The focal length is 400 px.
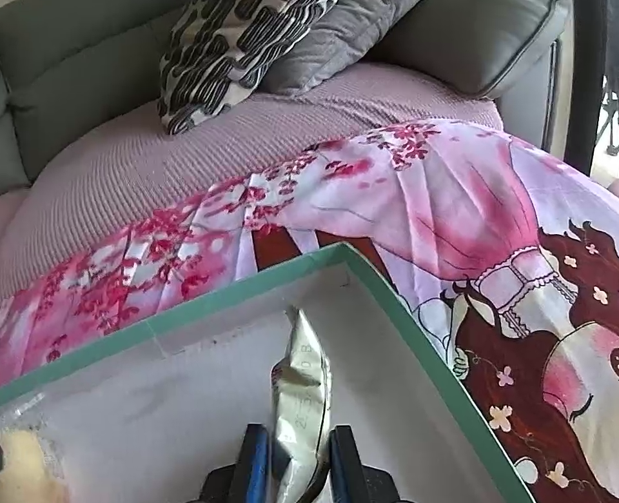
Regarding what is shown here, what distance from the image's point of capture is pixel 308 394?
0.382 ft

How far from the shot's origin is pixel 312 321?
21.6 cm

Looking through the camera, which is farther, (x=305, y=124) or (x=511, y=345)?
(x=305, y=124)

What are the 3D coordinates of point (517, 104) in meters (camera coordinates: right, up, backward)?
(0.322, 0.246, -0.536)

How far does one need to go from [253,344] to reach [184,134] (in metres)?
0.363

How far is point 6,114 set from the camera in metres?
0.732

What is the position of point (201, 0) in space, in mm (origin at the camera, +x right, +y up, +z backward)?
(-148, 377, -482)

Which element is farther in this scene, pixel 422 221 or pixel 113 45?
pixel 113 45

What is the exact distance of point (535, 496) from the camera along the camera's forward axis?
119 millimetres

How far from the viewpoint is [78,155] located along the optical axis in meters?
0.605

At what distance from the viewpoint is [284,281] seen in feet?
0.724

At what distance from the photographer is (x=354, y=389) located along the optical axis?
0.177 meters

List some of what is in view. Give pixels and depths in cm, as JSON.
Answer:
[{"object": "upright silver packet", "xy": [302, 393], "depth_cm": 11.7}]

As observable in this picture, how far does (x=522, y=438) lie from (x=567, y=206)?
0.651 ft

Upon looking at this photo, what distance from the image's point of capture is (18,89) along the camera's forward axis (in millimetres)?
733

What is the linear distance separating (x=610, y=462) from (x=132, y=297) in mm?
308

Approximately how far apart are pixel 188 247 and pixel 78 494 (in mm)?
196

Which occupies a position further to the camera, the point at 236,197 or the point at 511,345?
the point at 236,197
